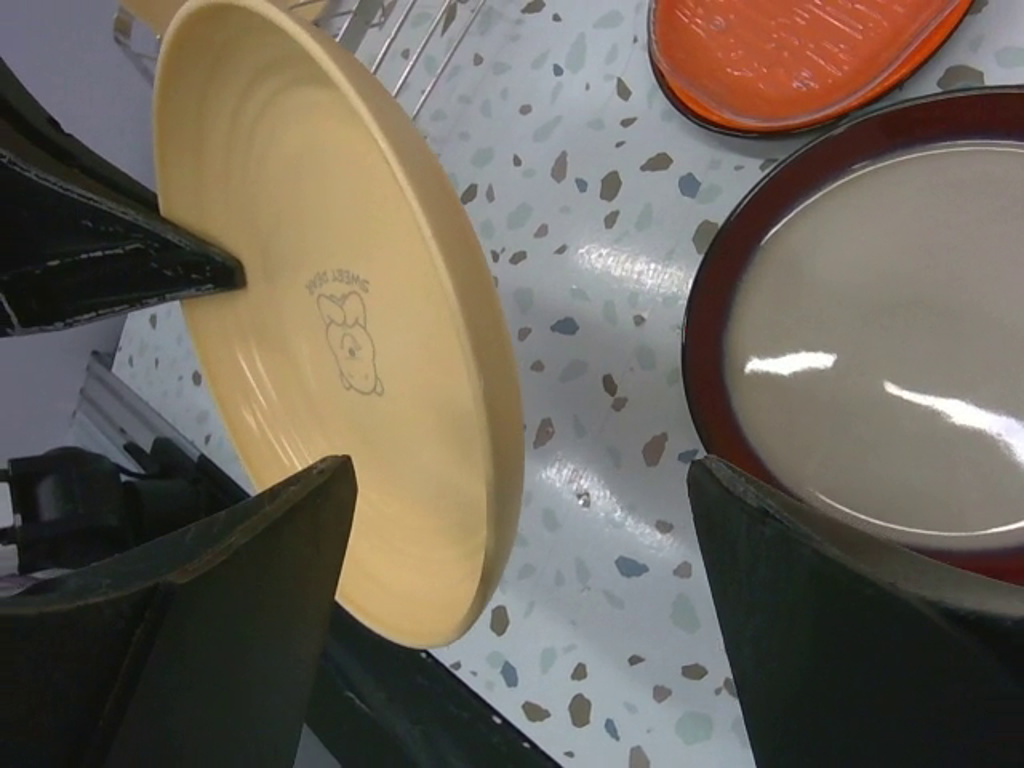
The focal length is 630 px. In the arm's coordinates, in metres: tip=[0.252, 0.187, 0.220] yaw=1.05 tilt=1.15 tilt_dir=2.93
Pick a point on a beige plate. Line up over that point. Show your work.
Beige plate: at (364, 344)
Spot straight below the gripper: (749, 489)
Offset right in the image ≈ -0.068 m
Offset up in the image ≈ 0.042 m
Image right, in the arm's axes = (cos(yaw), sin(yaw)) = (cos(1.05), sin(1.05)) = (0.498, 0.867)
Image up, in the arm's axes = (-sin(yaw), cos(yaw)) = (-0.867, 0.498)
Move = offset right × image right + offset up × image up = -0.068 × (0.498, 0.867) + 0.042 × (-0.867, 0.498) = (-0.070, -0.038) m
Goal = tip + move = (0.252, 0.187) + (-0.070, -0.038) = (0.182, 0.149) m
Distance to move = √((-0.070)² + (-0.038)²) = 0.080 m
Lined up to begin with (within 0.02 m)? 0.080 ≥ 0.02, so no
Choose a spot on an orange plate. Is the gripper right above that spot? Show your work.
Orange plate: at (765, 64)
Spot straight below the gripper: (749, 489)
Offset right in the image ≈ 0.029 m
Offset up in the image ≈ 0.210 m
Image right, in the arm's axes = (cos(yaw), sin(yaw)) = (cos(1.05), sin(1.05)) = (0.498, 0.867)
Image up, in the arm's axes = (-sin(yaw), cos(yaw)) = (-0.867, 0.498)
Move = offset right × image right + offset up × image up = 0.029 × (0.498, 0.867) + 0.210 × (-0.867, 0.498) = (-0.168, 0.130) m
Goal = tip + move = (0.252, 0.187) + (-0.168, 0.130) = (0.084, 0.317) m
Distance to move = √((-0.168)² + 0.130²) = 0.212 m
Lined up (within 0.02 m)? 0.212 ≥ 0.02, so no
